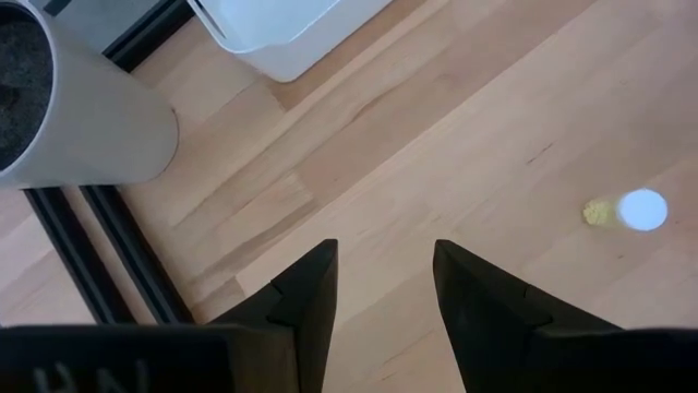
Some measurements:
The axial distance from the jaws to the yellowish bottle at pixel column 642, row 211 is 0.112 meters.
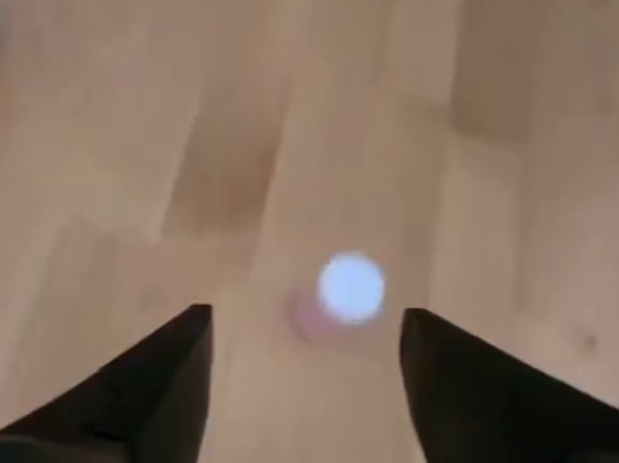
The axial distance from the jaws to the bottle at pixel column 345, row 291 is 0.101 meters.
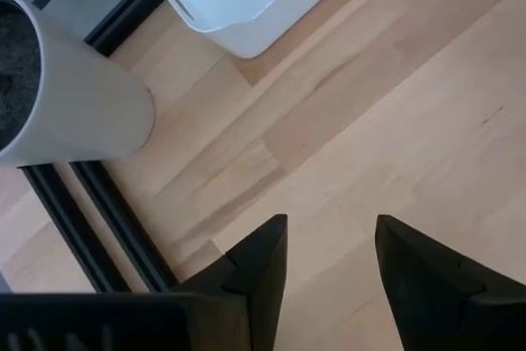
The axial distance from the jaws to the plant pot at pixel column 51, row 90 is 0.136 meters.
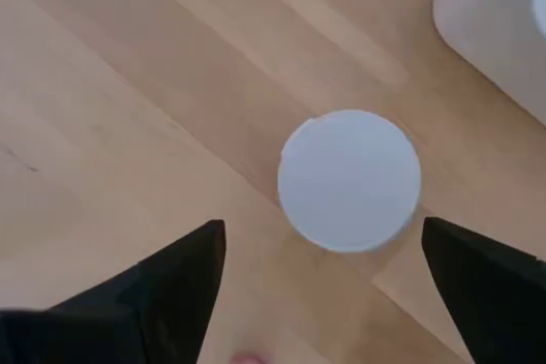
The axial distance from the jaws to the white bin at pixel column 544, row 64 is 0.028 meters.
